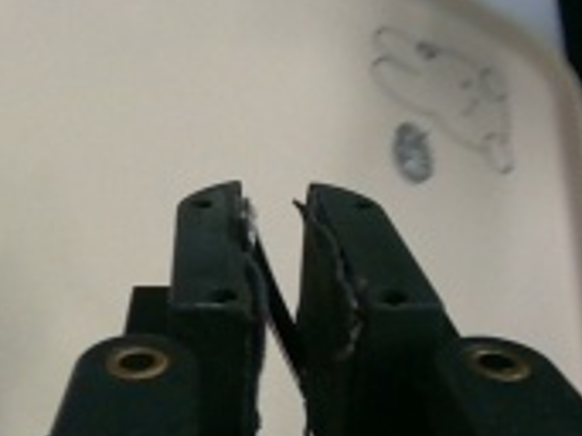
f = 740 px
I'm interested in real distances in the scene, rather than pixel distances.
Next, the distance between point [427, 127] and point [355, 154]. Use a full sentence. In the real scene, point [427, 127] and point [355, 154] are separated by 0.047m, point to point.
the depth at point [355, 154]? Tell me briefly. Measured from the camera, point [355, 154] is 0.283m away.
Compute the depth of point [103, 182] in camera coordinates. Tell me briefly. Point [103, 182] sits 0.217m from the camera.
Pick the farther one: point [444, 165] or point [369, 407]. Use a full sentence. Of the two, point [444, 165] and point [369, 407], the farther is point [444, 165].
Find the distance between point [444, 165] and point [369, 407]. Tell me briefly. Point [444, 165] and point [369, 407] sit about 0.237m from each other.
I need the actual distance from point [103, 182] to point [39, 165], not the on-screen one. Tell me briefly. The distance of point [103, 182] from point [39, 165] is about 0.020m.
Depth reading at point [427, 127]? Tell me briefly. Point [427, 127] lies at roughly 0.315m from the camera.
